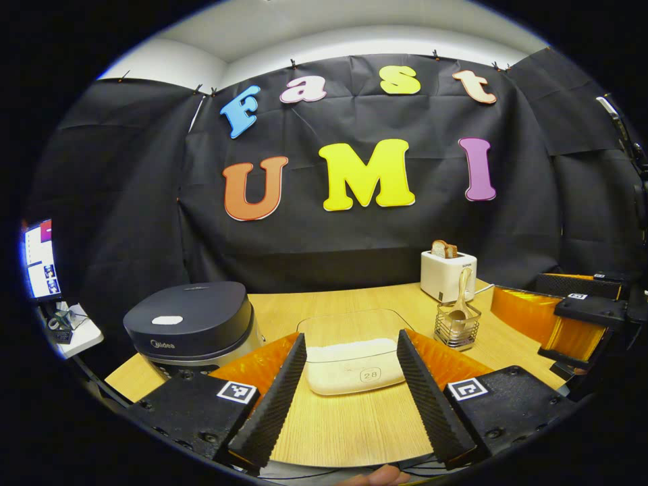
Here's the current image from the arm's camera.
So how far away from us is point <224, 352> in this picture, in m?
about 0.220 meters

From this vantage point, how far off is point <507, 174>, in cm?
about 57.6 centimeters

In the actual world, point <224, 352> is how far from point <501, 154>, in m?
about 1.057 meters

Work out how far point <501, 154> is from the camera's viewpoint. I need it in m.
about 0.568 meters

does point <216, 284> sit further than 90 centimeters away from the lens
no

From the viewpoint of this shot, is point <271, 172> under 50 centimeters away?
no

